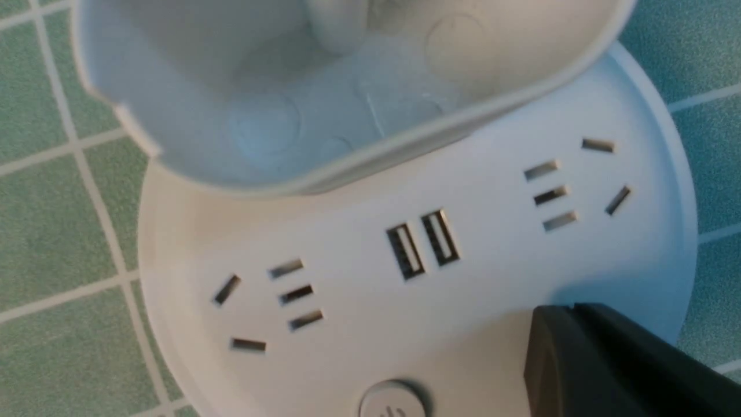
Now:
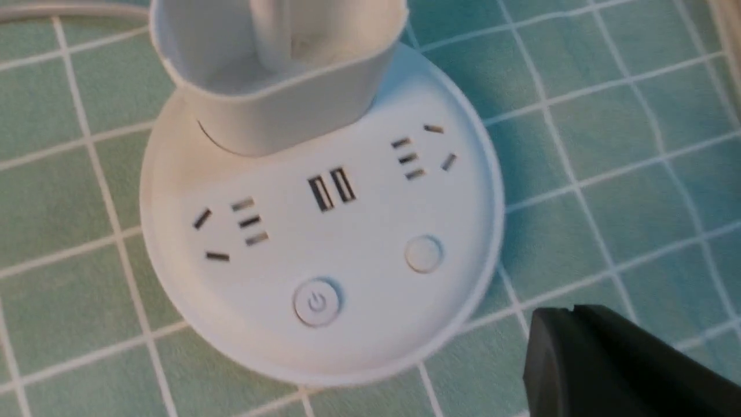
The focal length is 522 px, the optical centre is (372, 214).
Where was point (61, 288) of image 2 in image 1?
[54, 345]
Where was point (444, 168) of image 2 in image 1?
[610, 211]
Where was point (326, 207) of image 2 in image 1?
[412, 271]
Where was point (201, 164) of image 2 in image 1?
[224, 206]
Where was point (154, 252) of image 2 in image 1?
[161, 332]
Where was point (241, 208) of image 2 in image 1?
[283, 273]
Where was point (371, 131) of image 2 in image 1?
[490, 149]
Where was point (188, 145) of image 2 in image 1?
hidden
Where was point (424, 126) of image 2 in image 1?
[583, 142]
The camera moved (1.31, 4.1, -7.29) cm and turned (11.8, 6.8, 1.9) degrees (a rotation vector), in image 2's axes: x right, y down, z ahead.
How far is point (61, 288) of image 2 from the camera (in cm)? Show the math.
Same point in image 1: (54, 345)
Lens distortion: small
With the camera's turn undone = (54, 345) rotated by (-11.8, -6.8, -1.9) degrees = (-64, 500)
Shift in y = 500 − 288 = 212 px
Pixels from centre = 500 − 214 = 286 px
Depth = (focal length × move down − pixels from centre × move ahead) / shift = (522 × 4.1 − 286 × (-7.29)) / 212 = (2140.2 − (-2084.94)) / 212 = 4225.14 / 212 = 19.9 cm
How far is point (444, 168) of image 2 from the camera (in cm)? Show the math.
Same point in image 1: (610, 211)
Lens distortion: small
With the camera's turn undone = (610, 211) rotated by (-11.8, -6.8, -1.9) degrees = (544, 311)
Shift in y = 311 − 168 = 143 px
Pixels from centre = 311 − 214 = 97 px
Depth = (focal length × move down − pixels from centre × move ahead) / shift = (522 × 4.1 − 97 × (-7.29)) / 143 = (2140.2 − (-707.13)) / 143 = 2847.33 / 143 = 19.9 cm
